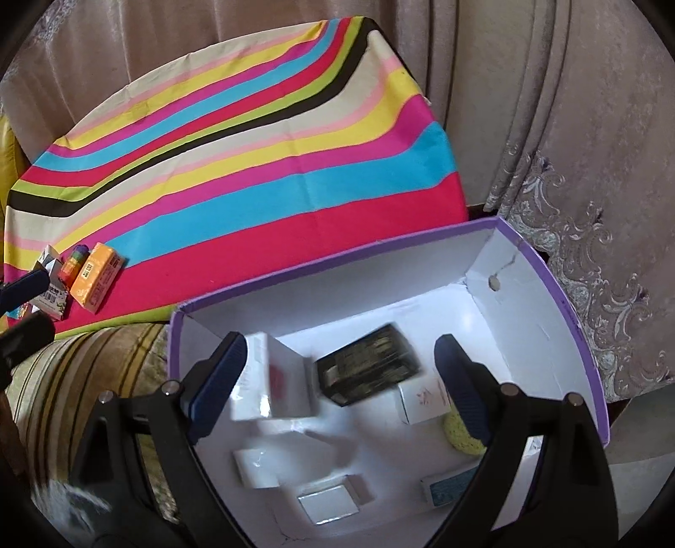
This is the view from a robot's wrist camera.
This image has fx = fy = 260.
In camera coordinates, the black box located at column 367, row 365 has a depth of 19.4 cm.
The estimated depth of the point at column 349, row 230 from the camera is 21.7 cm.
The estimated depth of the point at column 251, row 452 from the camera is 16.9 cm.
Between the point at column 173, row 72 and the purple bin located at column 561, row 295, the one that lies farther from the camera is the point at column 173, row 72.
